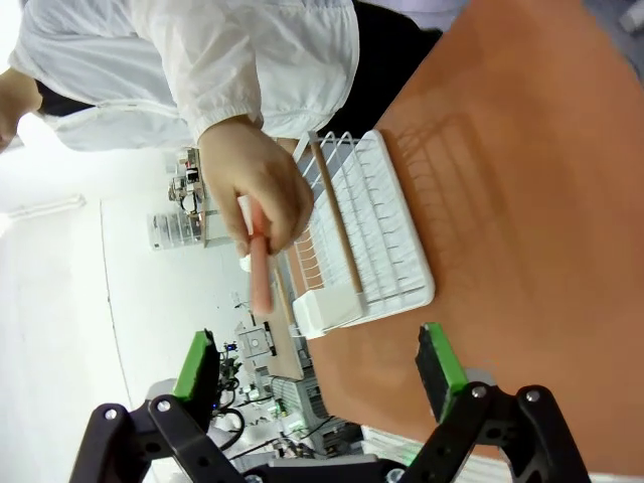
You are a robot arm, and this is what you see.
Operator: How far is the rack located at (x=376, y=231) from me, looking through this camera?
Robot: 680 mm or so.
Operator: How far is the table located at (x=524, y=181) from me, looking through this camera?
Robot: 365 mm or so.
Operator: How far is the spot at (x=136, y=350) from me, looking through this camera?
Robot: 4354 mm or so.
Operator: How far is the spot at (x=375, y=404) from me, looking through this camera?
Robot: 820 mm or so.
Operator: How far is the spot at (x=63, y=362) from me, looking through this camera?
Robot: 3877 mm or so.
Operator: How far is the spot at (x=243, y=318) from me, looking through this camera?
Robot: 5115 mm or so.
